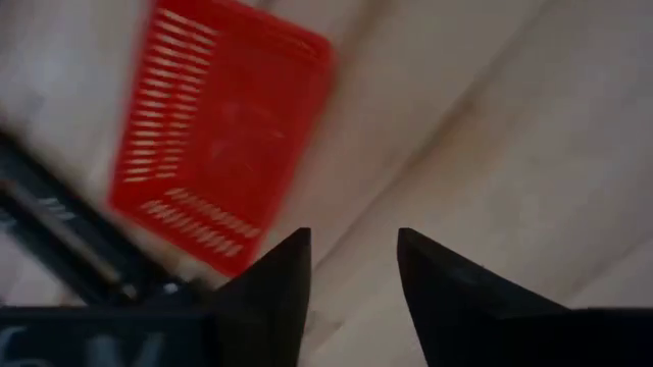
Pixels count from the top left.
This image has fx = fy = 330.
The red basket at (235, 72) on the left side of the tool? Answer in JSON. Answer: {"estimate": true}
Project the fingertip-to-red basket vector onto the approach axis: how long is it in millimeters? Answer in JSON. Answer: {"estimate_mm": 152}
